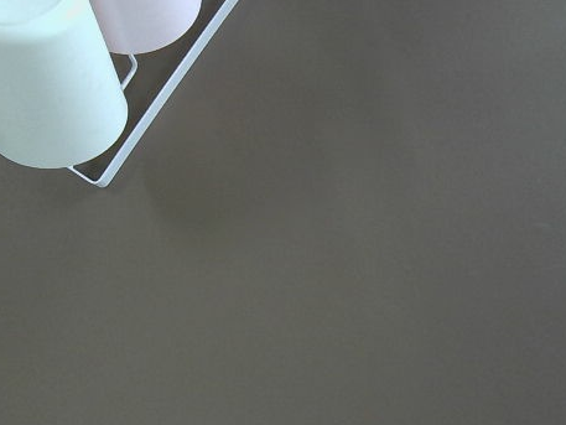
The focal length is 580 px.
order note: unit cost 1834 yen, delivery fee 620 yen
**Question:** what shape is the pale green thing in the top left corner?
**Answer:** a tapered cylinder, like a cup

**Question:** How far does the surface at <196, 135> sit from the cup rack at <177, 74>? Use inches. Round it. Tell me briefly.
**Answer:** That's roughly 2 inches.

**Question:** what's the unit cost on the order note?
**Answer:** 1834 yen

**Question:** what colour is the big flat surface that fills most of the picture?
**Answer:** dark grey-brown

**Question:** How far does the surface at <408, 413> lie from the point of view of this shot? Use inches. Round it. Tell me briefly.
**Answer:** Looks like 15 inches.

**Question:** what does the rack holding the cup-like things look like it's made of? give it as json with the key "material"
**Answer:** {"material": "metal"}

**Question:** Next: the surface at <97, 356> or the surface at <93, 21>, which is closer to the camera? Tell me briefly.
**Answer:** Looks like the surface at <93, 21>.

